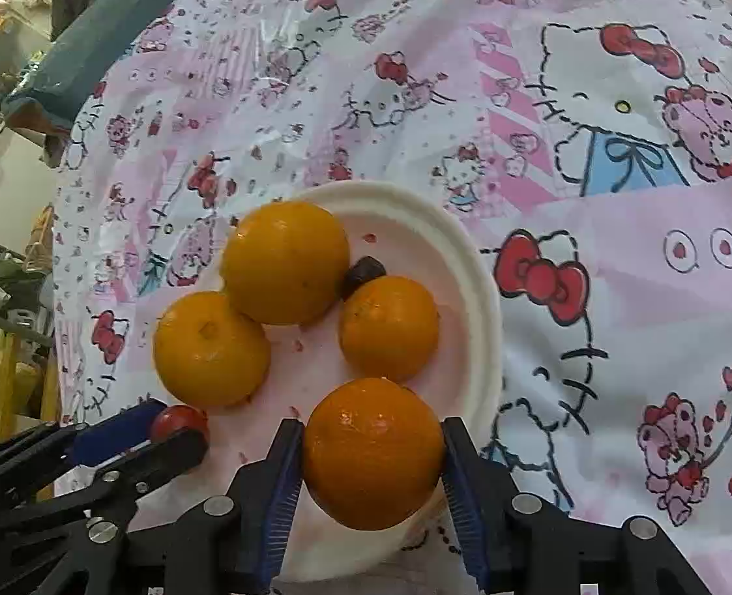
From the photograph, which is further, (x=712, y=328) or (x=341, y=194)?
(x=341, y=194)

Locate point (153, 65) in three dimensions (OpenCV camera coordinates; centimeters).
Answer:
(-25.7, -28.8, 38.1)

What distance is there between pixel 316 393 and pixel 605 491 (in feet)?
0.462

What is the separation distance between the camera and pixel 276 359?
0.217 m

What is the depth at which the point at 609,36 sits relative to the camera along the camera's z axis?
166mm

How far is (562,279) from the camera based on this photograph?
144 millimetres

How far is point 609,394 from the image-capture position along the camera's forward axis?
0.123m

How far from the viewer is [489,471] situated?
0.086 metres

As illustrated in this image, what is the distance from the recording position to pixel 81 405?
0.862ft

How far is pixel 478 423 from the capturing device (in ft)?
0.419

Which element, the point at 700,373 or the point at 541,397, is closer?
the point at 700,373

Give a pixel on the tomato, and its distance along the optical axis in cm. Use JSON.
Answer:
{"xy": [179, 419], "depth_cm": 16.9}

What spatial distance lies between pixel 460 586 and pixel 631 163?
19.0 cm

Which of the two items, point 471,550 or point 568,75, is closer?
point 471,550

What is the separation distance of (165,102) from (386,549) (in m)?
0.462

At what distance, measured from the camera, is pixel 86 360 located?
10.96 inches

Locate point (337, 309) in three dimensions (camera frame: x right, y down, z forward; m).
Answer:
(-0.015, 0.006, 0.209)

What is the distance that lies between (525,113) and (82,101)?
50.4cm
